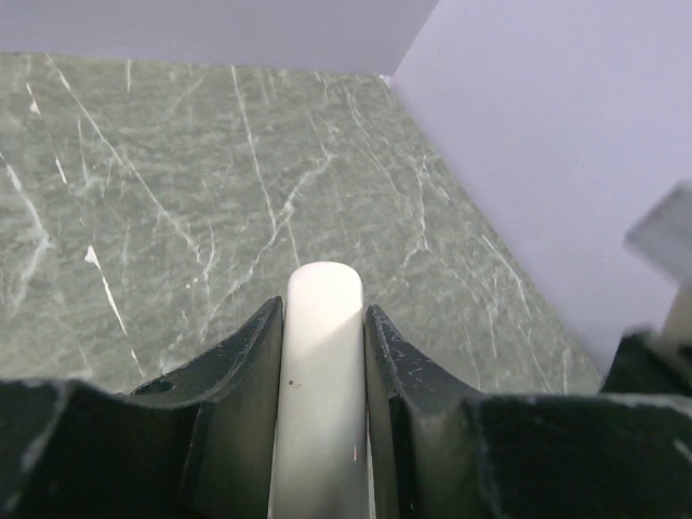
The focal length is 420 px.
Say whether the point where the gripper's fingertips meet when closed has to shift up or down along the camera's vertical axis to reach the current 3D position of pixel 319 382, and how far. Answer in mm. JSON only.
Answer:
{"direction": "down", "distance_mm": 19}

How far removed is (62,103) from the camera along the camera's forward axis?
0.470 meters

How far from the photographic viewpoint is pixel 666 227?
11.8 cm

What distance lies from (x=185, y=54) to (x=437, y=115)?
461mm

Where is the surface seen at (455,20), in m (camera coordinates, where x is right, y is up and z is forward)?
(0.197, 0.429, 0.743)

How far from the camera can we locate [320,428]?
121 mm

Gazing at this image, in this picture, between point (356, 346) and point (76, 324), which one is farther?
point (76, 324)

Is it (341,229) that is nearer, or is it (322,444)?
(322,444)

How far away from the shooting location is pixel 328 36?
2.296ft

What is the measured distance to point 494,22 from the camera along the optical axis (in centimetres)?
69.3

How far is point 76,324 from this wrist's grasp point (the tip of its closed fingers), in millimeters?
307

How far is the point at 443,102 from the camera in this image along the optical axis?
798 mm

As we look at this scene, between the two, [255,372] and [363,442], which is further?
[363,442]

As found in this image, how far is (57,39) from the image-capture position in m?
0.492

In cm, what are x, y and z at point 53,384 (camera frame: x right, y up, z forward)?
(-2.4, -1.0, 3.4)

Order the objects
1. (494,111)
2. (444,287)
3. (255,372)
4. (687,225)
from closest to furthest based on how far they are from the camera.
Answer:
(255,372), (687,225), (444,287), (494,111)

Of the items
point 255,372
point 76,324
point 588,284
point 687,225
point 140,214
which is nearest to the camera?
point 255,372

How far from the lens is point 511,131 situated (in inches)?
28.07

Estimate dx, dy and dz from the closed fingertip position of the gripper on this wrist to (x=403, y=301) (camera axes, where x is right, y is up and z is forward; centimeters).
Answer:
(8.2, -3.3, 39.9)

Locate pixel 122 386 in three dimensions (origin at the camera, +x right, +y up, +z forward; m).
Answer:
(-0.185, -0.103, 0.349)

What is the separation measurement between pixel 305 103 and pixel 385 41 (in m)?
0.227

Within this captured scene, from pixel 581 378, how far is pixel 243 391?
68.9cm

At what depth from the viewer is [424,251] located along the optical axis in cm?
62.0

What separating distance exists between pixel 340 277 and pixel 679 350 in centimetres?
12.0

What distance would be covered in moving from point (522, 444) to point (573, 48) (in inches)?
29.29

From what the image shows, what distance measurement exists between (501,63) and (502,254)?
1.049ft

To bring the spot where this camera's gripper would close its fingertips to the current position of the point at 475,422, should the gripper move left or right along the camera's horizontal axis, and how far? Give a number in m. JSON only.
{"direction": "right", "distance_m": 0.016}
